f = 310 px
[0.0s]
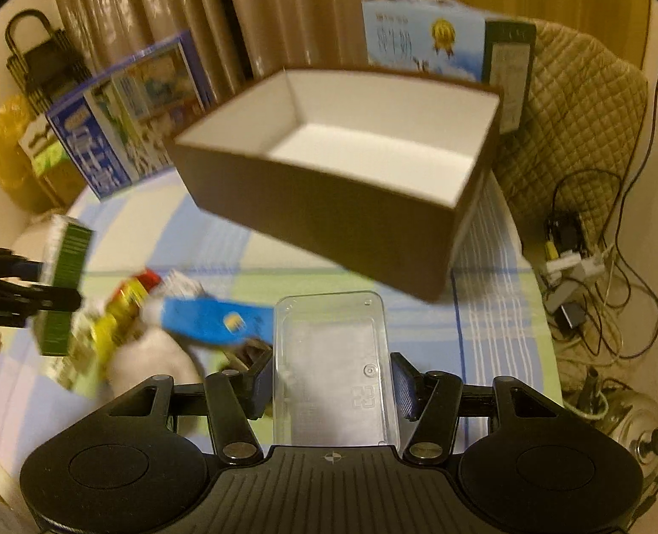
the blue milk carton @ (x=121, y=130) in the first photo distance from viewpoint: 41.7 centimeters
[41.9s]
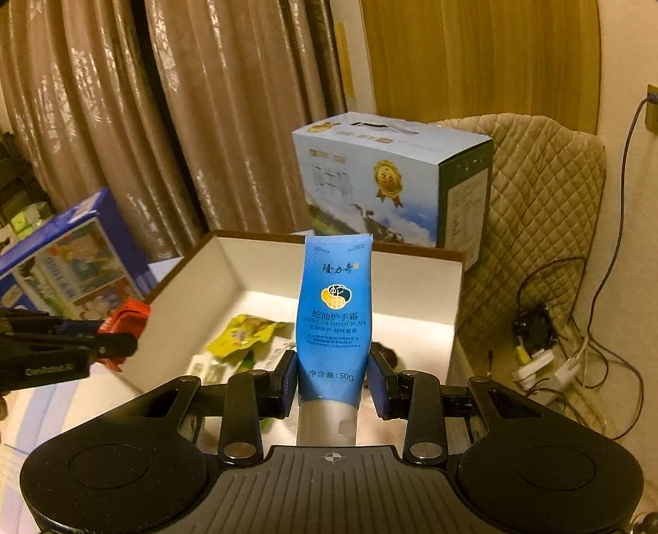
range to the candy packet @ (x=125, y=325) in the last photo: 21.3 centimeters
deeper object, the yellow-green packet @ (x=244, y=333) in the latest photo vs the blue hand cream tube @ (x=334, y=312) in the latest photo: the yellow-green packet
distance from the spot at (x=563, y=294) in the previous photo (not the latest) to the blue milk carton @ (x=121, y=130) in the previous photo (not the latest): 87.6 centimeters
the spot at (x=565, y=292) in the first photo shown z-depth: 50.6 centimeters
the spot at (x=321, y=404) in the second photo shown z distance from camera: 12.7 centimeters
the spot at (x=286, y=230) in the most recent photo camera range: 164.9 centimeters
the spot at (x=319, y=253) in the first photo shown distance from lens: 32.7 centimeters
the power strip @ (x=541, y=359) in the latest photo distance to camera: 56.8 centimeters
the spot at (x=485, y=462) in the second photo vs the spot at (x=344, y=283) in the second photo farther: the spot at (x=344, y=283) in the second photo
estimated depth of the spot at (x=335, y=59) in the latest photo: 106.9 centimeters
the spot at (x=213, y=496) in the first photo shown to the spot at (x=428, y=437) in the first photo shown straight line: 4.6 centimeters
